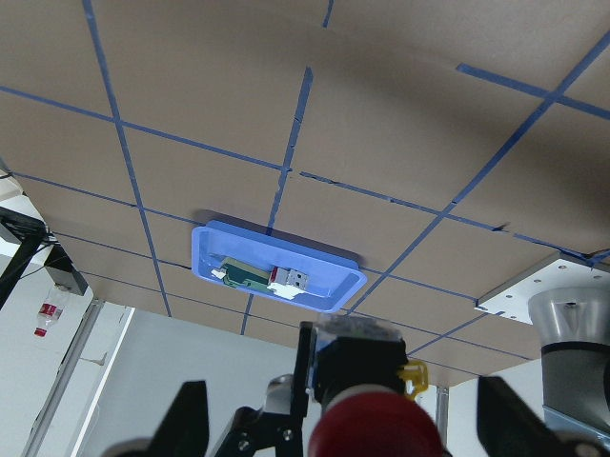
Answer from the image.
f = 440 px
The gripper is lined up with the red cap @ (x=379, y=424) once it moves 0.4 inches right and 0.0 inches down.
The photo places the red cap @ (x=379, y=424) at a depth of 5.5 inches.
